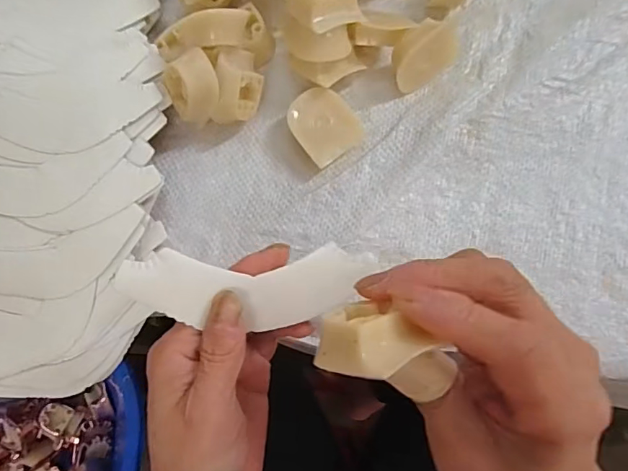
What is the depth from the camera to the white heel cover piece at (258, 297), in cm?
22.1
